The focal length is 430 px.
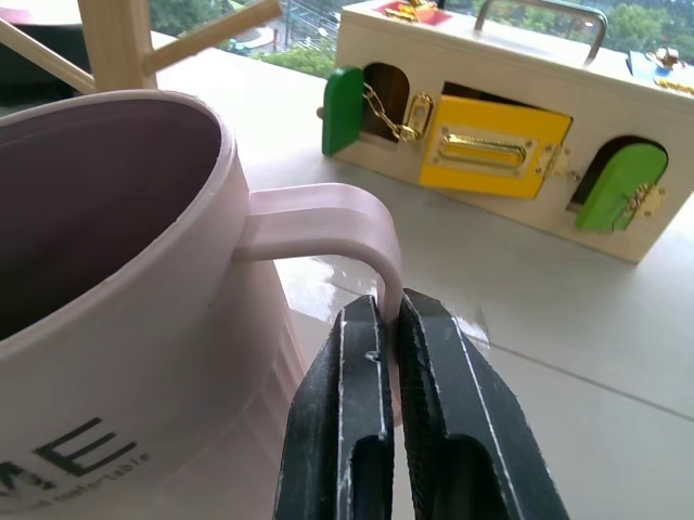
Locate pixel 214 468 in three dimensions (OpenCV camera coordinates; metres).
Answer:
(-0.028, 0.046, 0.093)

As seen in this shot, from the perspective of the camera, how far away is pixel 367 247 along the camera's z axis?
0.077m

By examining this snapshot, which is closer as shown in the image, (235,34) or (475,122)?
(235,34)

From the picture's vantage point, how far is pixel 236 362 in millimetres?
84

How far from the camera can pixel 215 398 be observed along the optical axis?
0.280 feet

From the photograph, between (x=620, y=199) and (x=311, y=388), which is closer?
(x=311, y=388)

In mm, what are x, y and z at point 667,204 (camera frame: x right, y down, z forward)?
(245, -41, 317)

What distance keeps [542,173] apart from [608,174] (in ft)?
0.148

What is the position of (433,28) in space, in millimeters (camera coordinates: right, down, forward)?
(70, -175, 322)

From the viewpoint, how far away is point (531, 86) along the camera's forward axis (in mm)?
313

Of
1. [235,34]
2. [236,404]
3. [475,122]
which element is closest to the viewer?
[236,404]

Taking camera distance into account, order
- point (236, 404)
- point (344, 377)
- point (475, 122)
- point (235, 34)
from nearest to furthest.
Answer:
point (344, 377) → point (236, 404) → point (235, 34) → point (475, 122)

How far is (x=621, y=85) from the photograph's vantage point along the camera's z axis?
0.968ft

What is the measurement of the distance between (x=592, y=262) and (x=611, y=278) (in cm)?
2.0

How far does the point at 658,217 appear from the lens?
0.324 metres

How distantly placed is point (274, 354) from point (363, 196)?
4.0 cm

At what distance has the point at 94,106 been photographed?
10.0 cm

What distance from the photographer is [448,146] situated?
12.77 inches

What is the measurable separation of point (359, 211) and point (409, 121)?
30.0 centimetres

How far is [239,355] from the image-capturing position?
3.30 inches

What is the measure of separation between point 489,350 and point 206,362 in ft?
0.712

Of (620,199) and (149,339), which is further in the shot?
(620,199)

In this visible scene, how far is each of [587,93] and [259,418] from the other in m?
0.324
